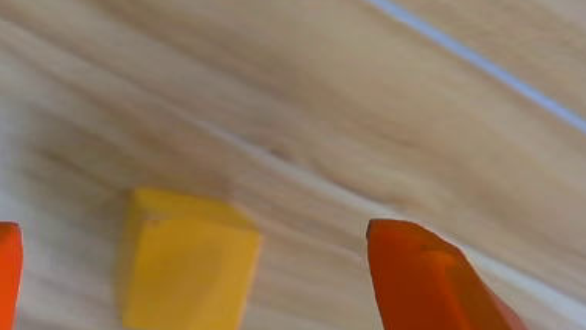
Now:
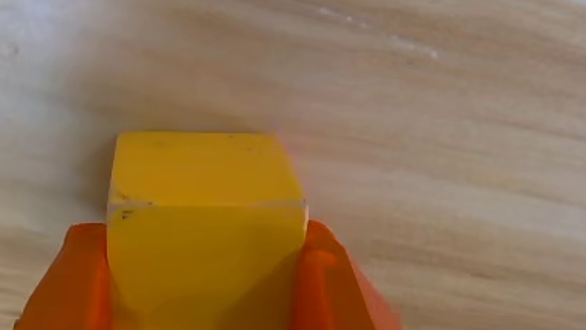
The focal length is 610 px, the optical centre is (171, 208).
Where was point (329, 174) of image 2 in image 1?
[287, 323]
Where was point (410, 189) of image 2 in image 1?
out of view
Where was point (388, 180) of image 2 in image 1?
out of view
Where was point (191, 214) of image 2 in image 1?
[224, 329]
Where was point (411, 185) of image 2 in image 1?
out of view
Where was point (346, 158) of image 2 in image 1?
[299, 314]
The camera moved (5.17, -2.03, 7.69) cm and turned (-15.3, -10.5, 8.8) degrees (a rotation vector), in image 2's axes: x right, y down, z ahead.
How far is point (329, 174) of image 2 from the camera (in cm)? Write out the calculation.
Same point in image 1: (287, 323)
Lens distortion: small
Without the rotation = (287, 323) rotated by (15.3, 10.5, -8.8) degrees = (411, 132)
Parallax in x = 411 - 329 = 82 px
Pixels from centre = 411 - 171 = 240 px
Depth = (focal length * move right - pixels from centre * move ahead) / parallax = (610 * 5.17 - 240 * 7.69) / 82 = (3153.7 - 1845.6) / 82 = 1308.1 / 82 = 16.0 cm
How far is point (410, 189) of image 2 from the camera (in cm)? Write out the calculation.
Same point in image 1: out of view, so can't triangulate
Depth by eye ≈ 16.2 cm
